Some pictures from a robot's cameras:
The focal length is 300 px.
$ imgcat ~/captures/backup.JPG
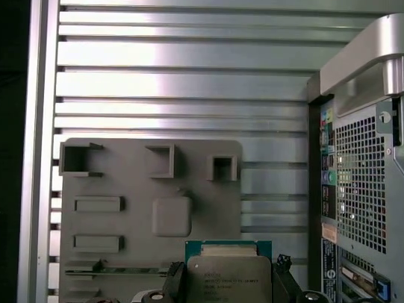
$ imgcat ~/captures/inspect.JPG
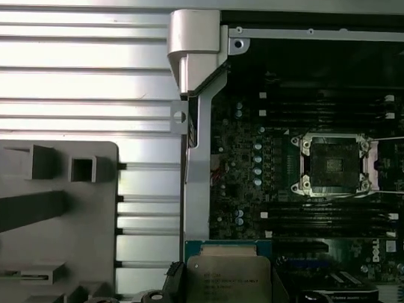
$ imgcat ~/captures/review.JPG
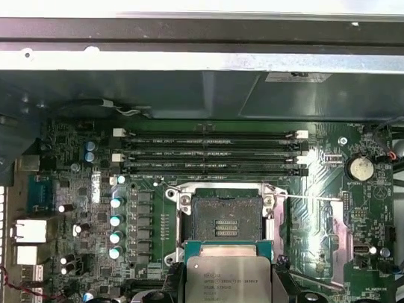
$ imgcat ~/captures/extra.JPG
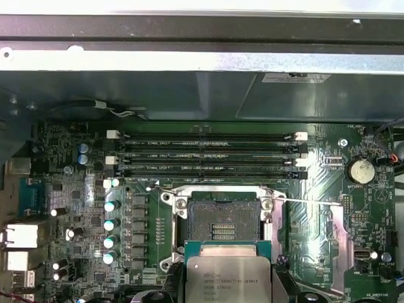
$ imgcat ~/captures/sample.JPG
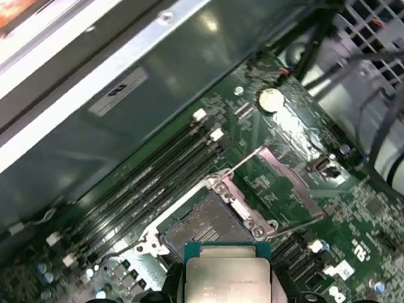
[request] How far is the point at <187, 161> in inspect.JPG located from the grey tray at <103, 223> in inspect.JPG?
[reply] 0.199 meters
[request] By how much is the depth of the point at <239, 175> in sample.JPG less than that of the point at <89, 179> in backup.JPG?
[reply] 0.121 meters
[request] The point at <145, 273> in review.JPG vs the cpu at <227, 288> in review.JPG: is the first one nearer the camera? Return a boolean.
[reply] false
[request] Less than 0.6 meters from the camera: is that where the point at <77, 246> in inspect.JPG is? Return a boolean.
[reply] true
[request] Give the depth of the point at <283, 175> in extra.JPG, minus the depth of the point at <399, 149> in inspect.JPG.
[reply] -0.106 meters
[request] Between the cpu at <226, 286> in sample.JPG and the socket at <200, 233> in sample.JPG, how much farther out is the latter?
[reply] 0.093 meters
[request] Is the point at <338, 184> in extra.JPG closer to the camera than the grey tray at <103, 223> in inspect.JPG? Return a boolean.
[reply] true
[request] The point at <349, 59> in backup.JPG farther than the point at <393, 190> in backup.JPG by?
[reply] 0.040 meters
